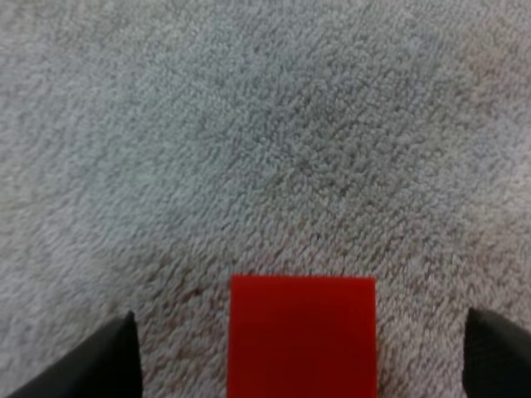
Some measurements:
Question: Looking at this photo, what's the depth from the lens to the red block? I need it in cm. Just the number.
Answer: 12.8

